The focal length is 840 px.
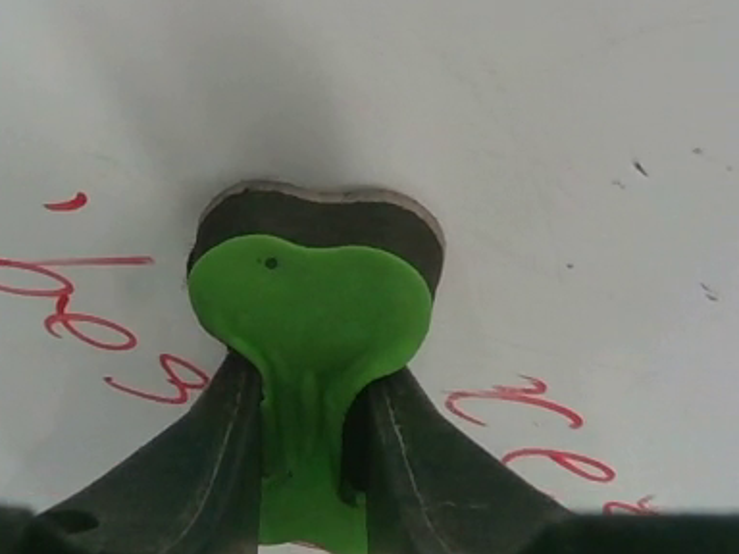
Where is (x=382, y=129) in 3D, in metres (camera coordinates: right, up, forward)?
(0.002, 0.021, 0.121)

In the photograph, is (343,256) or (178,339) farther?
(178,339)

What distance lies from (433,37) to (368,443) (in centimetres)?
5.5

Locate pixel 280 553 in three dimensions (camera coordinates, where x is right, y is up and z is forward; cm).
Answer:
(-2.3, -6.9, 21.0)

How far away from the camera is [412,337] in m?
0.121

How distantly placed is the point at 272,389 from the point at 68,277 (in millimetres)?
51

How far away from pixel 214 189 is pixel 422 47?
0.135 feet

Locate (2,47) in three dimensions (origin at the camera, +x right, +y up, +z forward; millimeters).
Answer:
(-54, 34, 120)

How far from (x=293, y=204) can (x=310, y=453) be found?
0.039m

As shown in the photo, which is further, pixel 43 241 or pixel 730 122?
pixel 43 241

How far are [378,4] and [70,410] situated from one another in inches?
4.54

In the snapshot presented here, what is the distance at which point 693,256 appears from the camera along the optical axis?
0.130 m

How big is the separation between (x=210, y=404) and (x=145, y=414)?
2.76 inches

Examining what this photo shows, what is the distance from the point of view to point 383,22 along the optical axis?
110 mm

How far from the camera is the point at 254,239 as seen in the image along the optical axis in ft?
0.375

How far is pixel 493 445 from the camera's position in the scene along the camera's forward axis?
16.5 cm

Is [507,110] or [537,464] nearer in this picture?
[507,110]

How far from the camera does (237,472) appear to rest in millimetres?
89

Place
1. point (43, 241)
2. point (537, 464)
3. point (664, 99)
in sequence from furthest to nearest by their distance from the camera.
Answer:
1. point (537, 464)
2. point (43, 241)
3. point (664, 99)

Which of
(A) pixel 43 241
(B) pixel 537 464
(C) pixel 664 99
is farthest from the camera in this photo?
(B) pixel 537 464

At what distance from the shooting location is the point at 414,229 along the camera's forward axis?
0.124 m

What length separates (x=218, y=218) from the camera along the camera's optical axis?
0.123 metres

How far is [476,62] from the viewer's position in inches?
4.41
